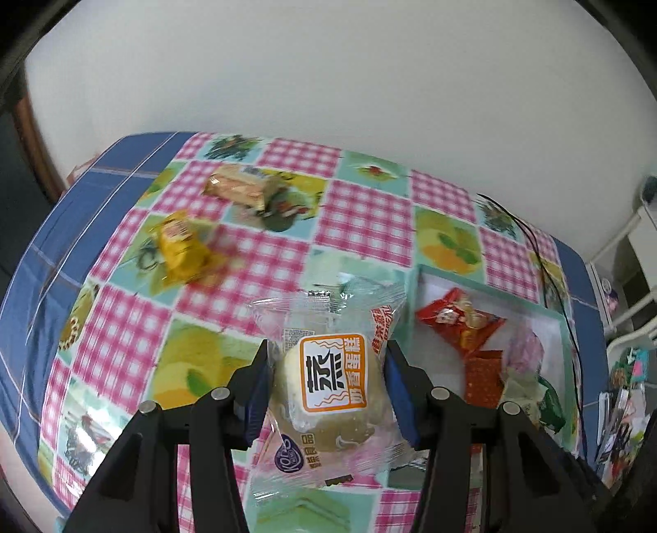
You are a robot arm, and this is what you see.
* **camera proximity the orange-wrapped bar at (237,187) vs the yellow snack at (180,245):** yellow snack
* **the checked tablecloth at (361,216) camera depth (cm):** 32.1
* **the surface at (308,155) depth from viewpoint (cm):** 37.2
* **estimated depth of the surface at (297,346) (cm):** 9.4
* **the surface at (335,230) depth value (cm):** 30.5
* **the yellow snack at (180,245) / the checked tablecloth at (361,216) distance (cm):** 22.1
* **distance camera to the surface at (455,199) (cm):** 37.3
